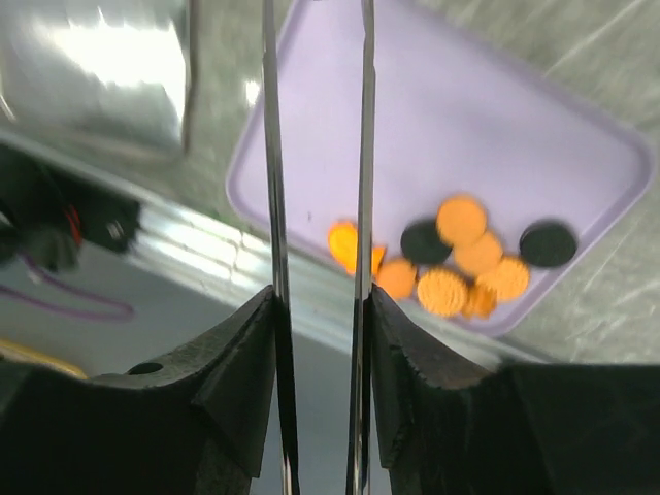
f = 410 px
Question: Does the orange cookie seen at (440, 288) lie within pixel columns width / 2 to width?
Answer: Yes

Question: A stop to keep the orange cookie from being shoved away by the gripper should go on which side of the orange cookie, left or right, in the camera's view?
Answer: Right

